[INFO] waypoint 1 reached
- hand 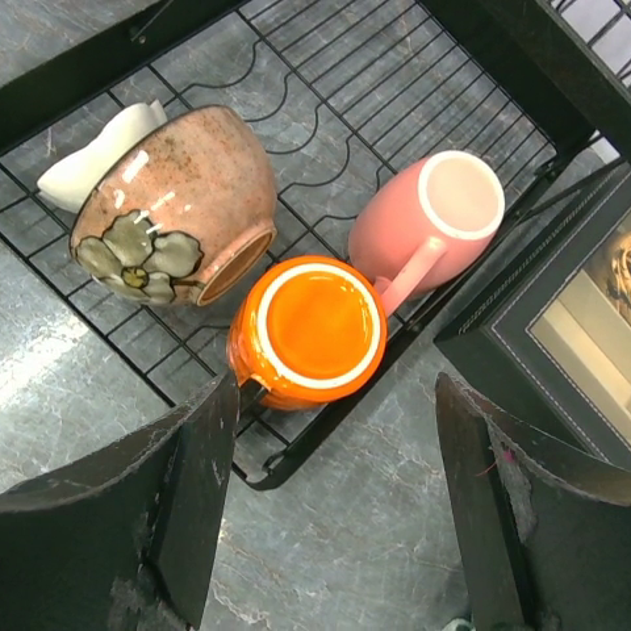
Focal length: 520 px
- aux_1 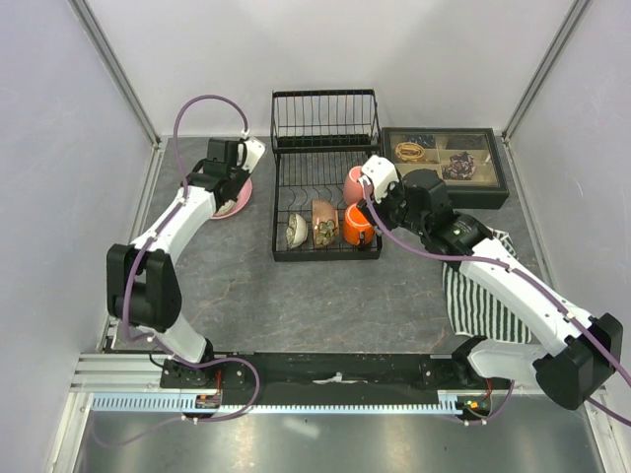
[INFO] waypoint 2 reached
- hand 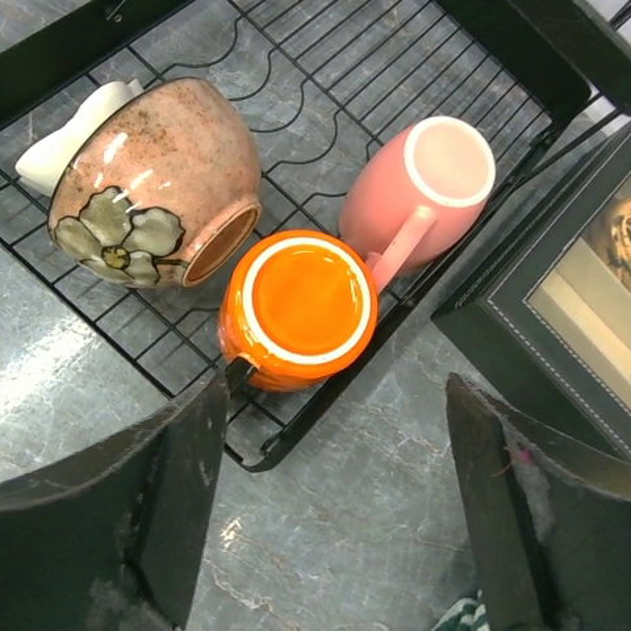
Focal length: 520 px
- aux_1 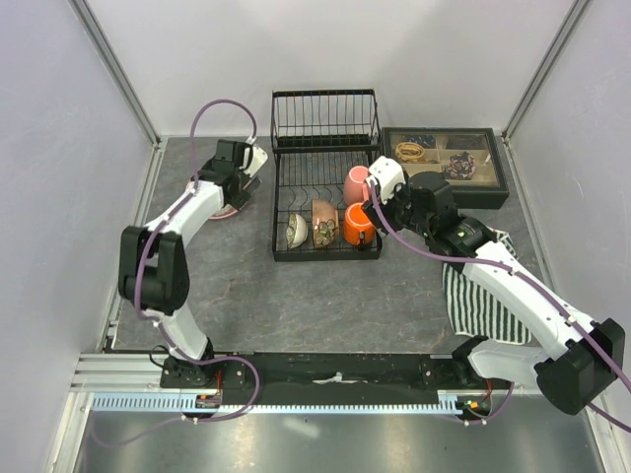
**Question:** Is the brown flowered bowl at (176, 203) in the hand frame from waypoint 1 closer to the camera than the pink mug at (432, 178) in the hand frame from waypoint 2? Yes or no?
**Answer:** Yes.

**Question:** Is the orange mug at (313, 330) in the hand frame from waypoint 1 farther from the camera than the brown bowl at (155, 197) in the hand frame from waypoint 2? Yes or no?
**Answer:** Yes.

